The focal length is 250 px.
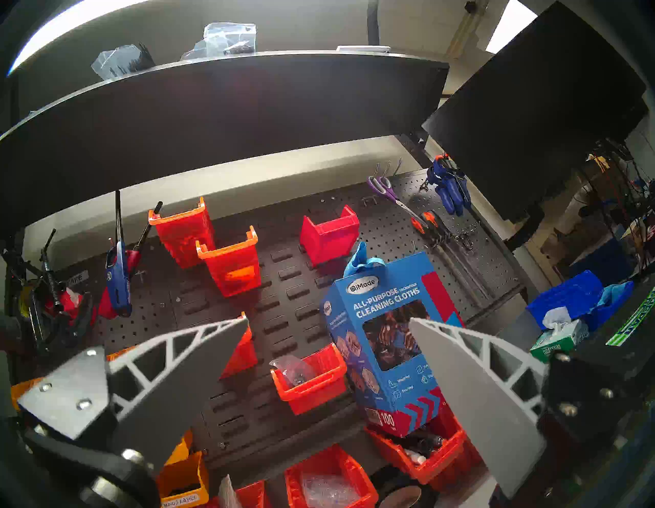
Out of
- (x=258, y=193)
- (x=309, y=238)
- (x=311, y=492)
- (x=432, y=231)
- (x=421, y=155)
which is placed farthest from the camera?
(x=421, y=155)

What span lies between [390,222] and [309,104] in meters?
0.402

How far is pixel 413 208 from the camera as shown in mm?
774

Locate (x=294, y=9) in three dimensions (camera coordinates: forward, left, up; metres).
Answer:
(0.854, 0.135, 1.017)

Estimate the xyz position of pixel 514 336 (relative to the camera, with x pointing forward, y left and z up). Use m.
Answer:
(0.581, -0.486, -0.211)

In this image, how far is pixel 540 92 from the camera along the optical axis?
479 mm

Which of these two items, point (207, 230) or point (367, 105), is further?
point (367, 105)

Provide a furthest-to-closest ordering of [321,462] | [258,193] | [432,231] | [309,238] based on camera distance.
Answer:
[258,193] > [432,231] > [309,238] > [321,462]

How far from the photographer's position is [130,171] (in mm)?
568

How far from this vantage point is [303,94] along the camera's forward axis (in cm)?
62.1

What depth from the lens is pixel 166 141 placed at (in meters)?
0.556

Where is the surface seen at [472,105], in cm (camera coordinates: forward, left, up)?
(59.4, -38.7, 39.9)

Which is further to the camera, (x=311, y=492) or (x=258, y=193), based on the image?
(x=258, y=193)

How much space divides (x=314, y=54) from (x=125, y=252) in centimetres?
60.0

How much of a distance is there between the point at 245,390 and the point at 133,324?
0.277 m

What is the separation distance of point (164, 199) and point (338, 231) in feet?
2.019

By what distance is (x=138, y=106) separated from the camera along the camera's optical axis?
45.1 cm

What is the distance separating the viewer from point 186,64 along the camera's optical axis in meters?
0.431

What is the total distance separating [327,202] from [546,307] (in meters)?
0.661

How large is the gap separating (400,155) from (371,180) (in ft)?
1.715

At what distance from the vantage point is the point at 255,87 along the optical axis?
54.8cm

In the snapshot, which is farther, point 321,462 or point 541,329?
point 541,329

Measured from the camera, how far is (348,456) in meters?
0.330
